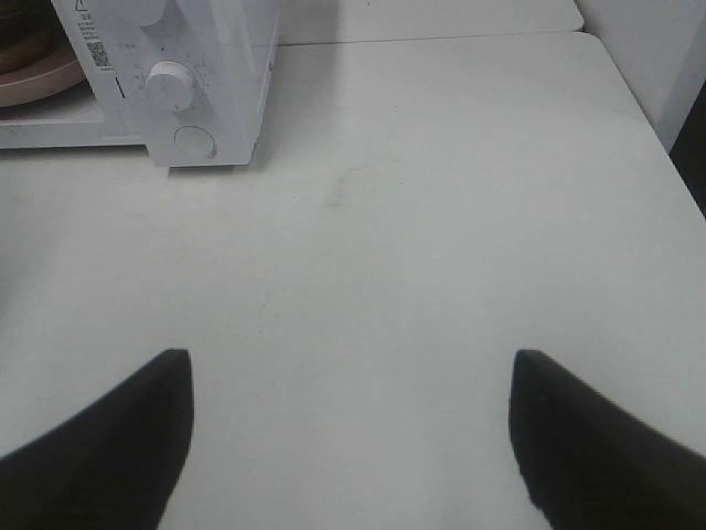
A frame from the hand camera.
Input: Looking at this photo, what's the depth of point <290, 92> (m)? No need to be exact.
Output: Approximately 0.63 meters.
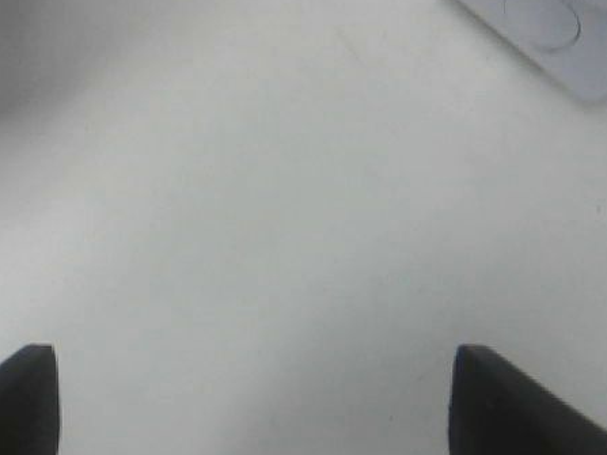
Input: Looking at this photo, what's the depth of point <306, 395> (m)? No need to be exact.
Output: Approximately 0.31 meters.
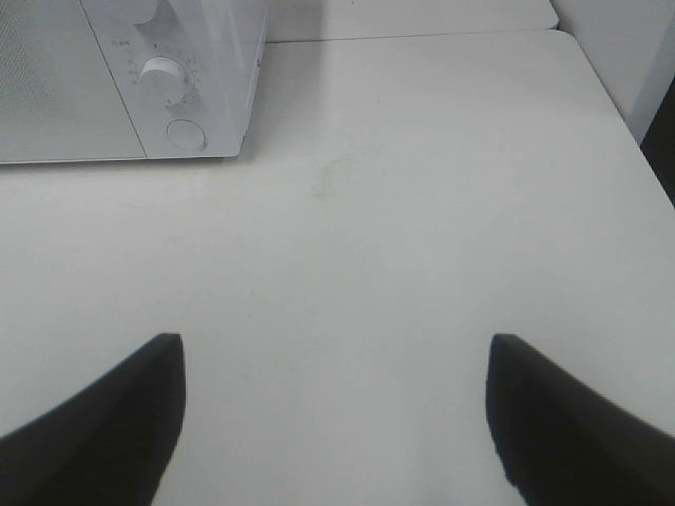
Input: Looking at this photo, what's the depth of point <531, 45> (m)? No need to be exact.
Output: Approximately 0.66 meters.
